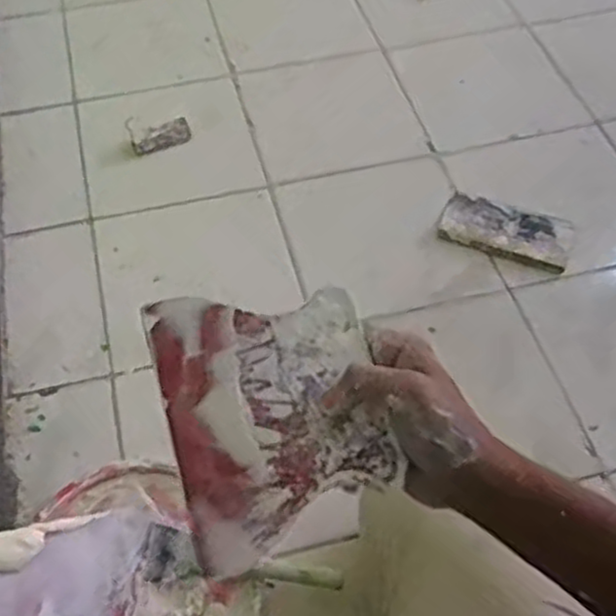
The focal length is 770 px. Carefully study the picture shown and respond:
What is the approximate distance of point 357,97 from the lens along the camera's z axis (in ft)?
5.07

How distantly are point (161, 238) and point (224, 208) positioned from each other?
0.12 meters

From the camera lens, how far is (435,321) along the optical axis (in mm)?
1137

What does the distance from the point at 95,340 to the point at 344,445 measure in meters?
0.70

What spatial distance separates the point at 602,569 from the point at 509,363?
2.060ft

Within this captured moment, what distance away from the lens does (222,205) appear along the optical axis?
4.100ft

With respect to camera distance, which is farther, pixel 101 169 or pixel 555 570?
pixel 101 169

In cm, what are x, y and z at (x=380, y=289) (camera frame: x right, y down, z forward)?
(11.2, -2.9, 120.1)

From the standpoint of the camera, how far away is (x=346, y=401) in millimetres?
455

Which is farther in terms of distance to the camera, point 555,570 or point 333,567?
point 333,567

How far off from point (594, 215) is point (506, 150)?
0.18 m

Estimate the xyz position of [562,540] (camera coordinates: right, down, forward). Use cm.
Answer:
(14.8, 13.5, 45.8)

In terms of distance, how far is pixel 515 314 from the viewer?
1.12 metres

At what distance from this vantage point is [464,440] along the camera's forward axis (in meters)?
0.44

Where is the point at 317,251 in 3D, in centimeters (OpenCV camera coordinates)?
(1.5, -8.8, 120.0)

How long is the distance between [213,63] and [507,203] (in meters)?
0.67

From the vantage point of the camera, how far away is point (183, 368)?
47.8cm

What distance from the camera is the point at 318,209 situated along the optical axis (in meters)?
1.23

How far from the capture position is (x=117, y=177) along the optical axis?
1.30 meters

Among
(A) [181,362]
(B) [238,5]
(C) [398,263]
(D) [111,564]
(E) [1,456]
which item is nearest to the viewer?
(D) [111,564]

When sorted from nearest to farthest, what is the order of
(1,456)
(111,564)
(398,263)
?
(111,564)
(1,456)
(398,263)

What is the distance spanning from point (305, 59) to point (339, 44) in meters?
0.08

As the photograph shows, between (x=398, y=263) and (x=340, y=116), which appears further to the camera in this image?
(x=340, y=116)
